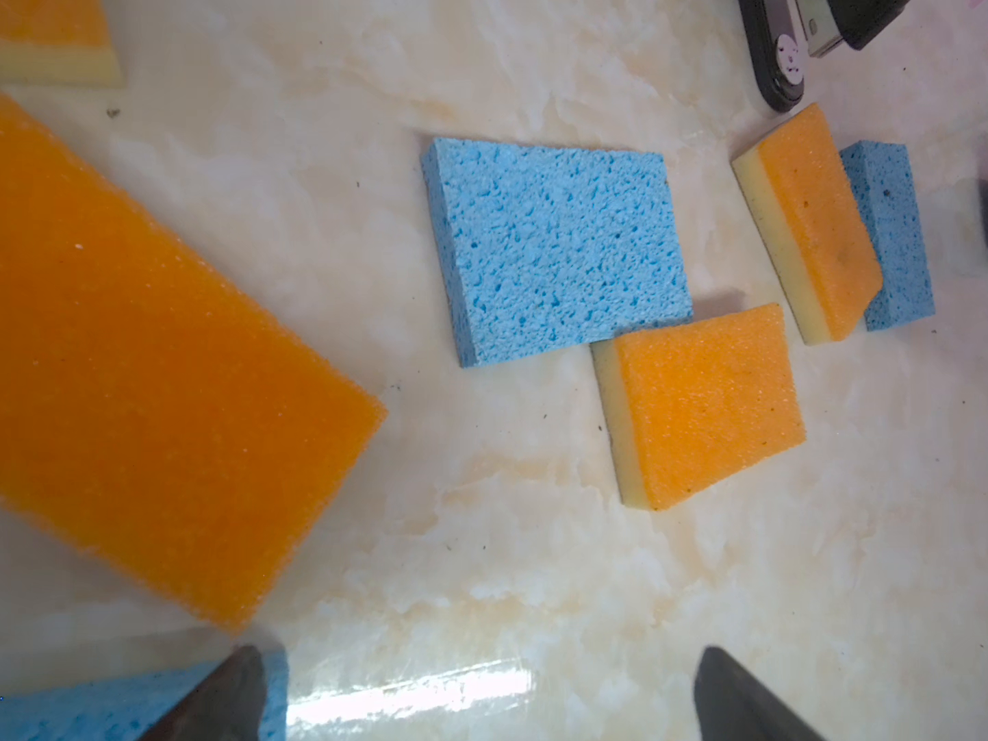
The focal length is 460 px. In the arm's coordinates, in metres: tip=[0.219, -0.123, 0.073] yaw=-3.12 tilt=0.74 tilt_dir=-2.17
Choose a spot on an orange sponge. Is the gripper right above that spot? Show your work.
Orange sponge: pixel (52, 352)
Going straight down, the gripper lands at: (376, 596)
Error right in the image ≈ -0.082 m
Error up in the image ≈ 0.065 m
Image right, in the arm's axes = (cos(yaw), sin(yaw)) = (cos(-3.12), sin(-3.12)) = (-1.000, -0.022)
Image up, in the arm's axes = (-sin(yaw), cos(yaw)) = (0.022, -1.000)
Move = error right * image right + error up * image up = -0.082 * (-1.000, -0.022) + 0.065 * (0.022, -1.000) = (0.083, -0.063) m
New position = tip + move = (0.219, -0.123) + (0.083, -0.063) = (0.302, -0.186) m
Length of the move = sqrt(0.083^2 + (-0.063)^2) = 0.104 m
Lined up (within 0.02 m)? 0.104 >= 0.02, so no
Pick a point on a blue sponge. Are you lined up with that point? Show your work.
Blue sponge: pixel (554, 224)
Going straight down, the gripper lands at: (376, 596)
Error right in the image ≈ 0.065 m
Error up in the image ≈ 0.130 m
Image right, in the arm's axes = (cos(yaw), sin(yaw)) = (cos(-3.12), sin(-3.12)) = (-1.000, -0.022)
Image up, in the arm's axes = (-sin(yaw), cos(yaw)) = (0.022, -1.000)
Move = error right * image right + error up * image up = 0.065 * (-1.000, -0.022) + 0.130 * (0.022, -1.000) = (-0.062, -0.131) m
New position = tip + move = (0.219, -0.123) + (-0.062, -0.131) = (0.157, -0.254) m
Length of the move = sqrt((-0.062)^2 + (-0.131)^2) = 0.145 m
Lined up (within 0.02 m)? 0.145 >= 0.02, so no
